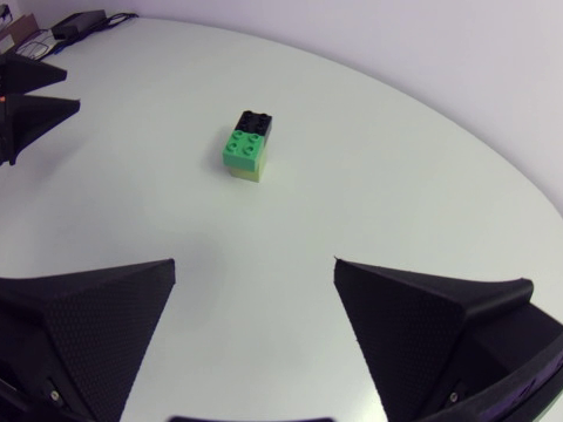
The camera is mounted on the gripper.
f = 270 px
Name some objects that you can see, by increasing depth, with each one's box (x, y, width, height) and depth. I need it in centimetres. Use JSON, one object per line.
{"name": "toy building block", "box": [223, 130, 41, 42], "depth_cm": 24.7}
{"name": "toy building block", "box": [235, 110, 37, 32], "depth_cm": 26.5}
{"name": "toy building block", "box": [229, 149, 38, 33], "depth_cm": 28.3}
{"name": "black power adapter", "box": [52, 9, 55, 36], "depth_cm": 54.3}

